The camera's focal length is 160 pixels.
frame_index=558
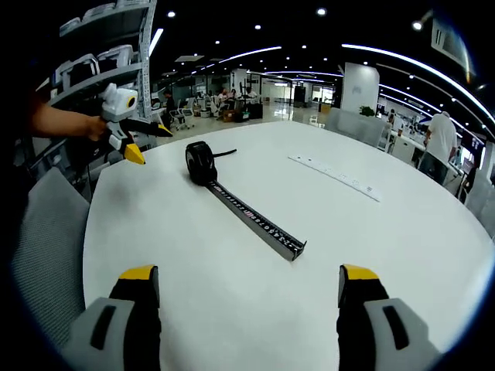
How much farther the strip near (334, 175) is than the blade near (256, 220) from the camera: 0.15 m.
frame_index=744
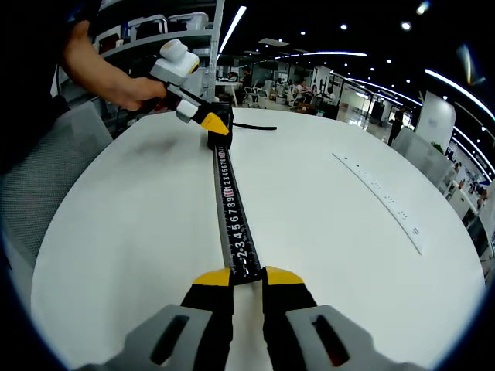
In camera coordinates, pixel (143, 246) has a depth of 0.13 m.
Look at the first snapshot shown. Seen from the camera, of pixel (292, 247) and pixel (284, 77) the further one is pixel (284, 77).
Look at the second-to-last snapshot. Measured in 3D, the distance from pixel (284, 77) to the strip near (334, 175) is 7.09 m.
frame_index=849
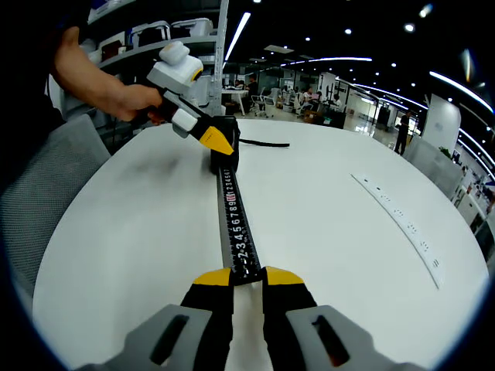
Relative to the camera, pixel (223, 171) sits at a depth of 0.24 m.
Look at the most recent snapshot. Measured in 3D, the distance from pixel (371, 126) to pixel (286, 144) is 6.06 m.
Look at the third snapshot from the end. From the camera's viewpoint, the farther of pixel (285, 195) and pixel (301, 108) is pixel (301, 108).
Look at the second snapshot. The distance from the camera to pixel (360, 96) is 4.26 m.
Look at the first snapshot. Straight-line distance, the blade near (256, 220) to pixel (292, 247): 0.07 m.
